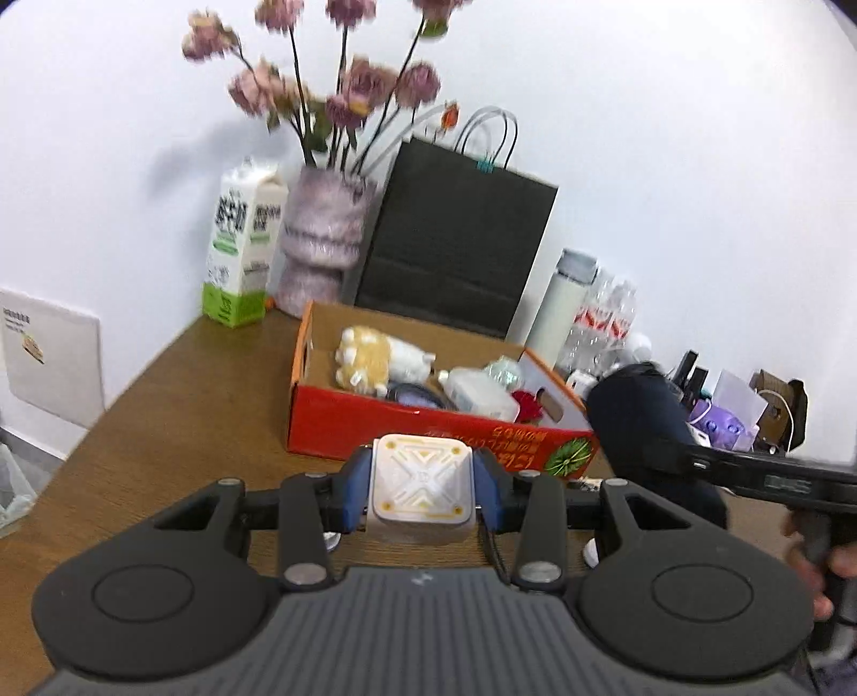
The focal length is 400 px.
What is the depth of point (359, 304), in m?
0.62
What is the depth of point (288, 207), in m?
0.58
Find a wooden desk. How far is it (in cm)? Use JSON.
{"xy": [177, 418], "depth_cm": 31.7}
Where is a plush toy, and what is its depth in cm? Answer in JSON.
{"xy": [374, 355], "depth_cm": 44.5}
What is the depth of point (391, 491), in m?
0.12
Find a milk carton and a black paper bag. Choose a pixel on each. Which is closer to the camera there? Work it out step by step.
Milk carton: at (241, 251), depth ≈ 46.9 cm
Black paper bag: at (460, 241), depth ≈ 60.4 cm
Compare the depths: 46.9 < 60.4
Answer: milk carton
